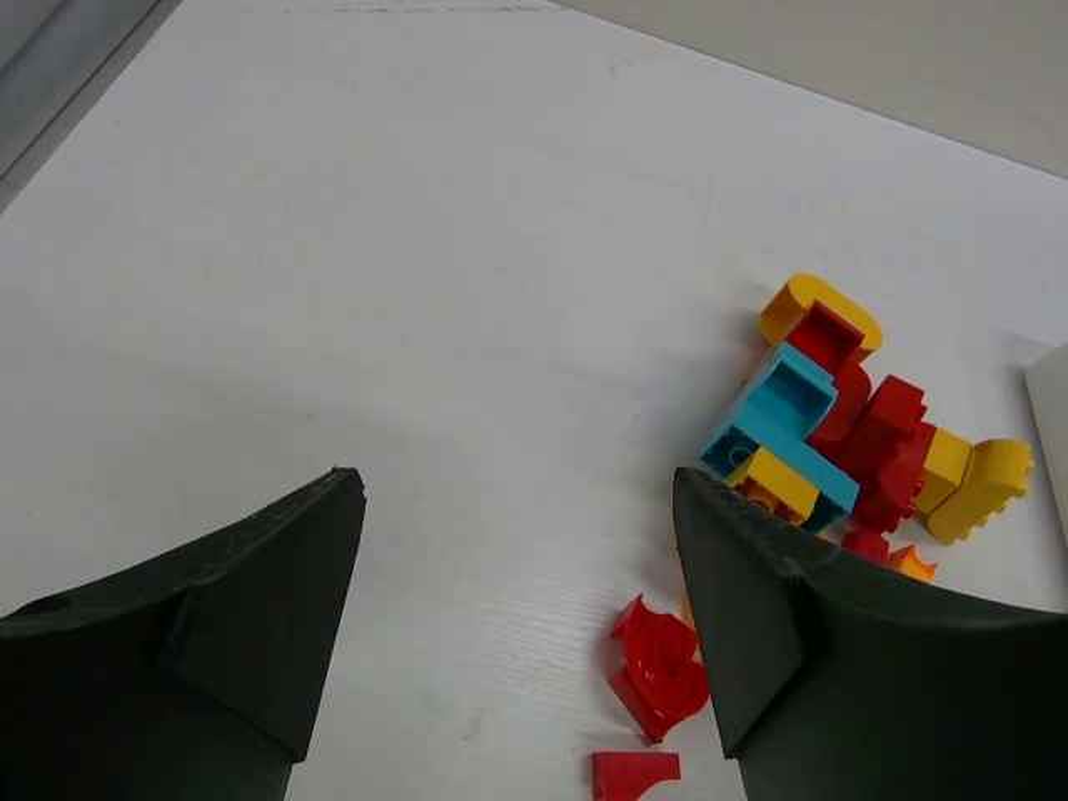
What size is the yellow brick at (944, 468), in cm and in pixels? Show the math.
Physical size ≈ 4.3 cm
Opposite edges: (929, 513), (956, 436)
Apparent size = √((956 − 929)² + (513 − 436)²) = 82 px
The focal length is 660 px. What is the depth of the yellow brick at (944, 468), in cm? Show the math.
Depth = focal length × physical size / apparent size = 660 × 4.3 / 82 = 34.6 cm
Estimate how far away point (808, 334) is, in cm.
33.8
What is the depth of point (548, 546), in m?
0.30
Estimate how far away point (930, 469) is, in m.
0.33
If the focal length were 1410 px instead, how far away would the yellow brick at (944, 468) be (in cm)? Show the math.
Depth = focal length × physical size / apparent size = 1410 × 4.3 / 82 = 73.9 cm
